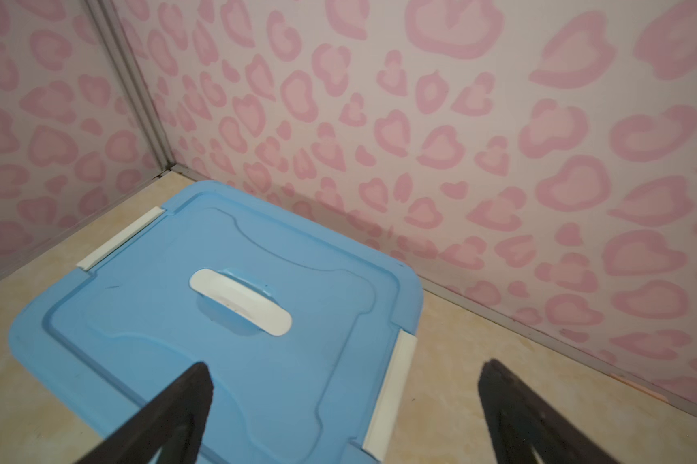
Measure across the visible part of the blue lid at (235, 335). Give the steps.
Actual size ≈ 31.6 cm
Opposite edges: (66, 275), (380, 386)
Size in the image = √((380 - 66)² + (386 - 275)²) = 333 px
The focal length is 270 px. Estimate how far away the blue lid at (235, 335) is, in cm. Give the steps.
Distance from the camera = focal length × actual size / size in the image = 270 × 31.6 / 333 = 25.6 cm
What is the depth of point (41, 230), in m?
0.541
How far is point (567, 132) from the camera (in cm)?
30.1
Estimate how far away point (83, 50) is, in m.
0.501
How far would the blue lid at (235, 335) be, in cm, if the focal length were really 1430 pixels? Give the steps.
Distance from the camera = focal length × actual size / size in the image = 1430 × 31.6 / 333 = 135.7 cm
